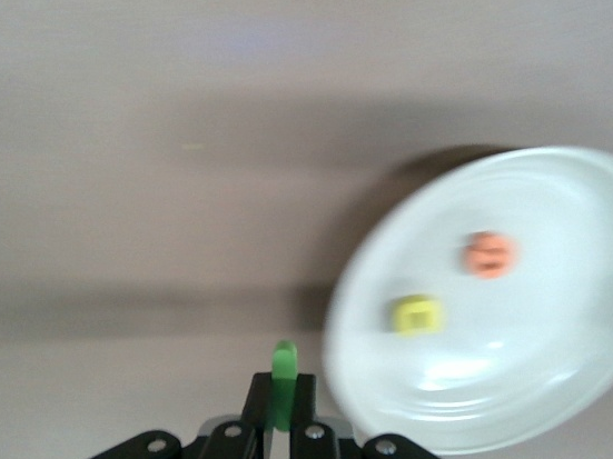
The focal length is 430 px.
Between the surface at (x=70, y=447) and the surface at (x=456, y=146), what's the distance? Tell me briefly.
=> I'd say 10.9 inches.
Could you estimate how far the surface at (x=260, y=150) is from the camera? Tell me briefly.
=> About 8.0 inches.
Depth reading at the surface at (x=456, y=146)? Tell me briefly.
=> The depth is 8.6 inches.
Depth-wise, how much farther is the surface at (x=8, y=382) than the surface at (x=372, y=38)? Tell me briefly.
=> Just about 1.4 inches.
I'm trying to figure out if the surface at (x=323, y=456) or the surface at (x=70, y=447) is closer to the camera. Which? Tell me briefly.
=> The surface at (x=323, y=456) is closer to the camera.
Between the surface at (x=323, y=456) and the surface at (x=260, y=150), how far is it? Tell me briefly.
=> 5.5 inches or so.
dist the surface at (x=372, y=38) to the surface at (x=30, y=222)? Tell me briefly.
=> Straight line: 7.0 inches.
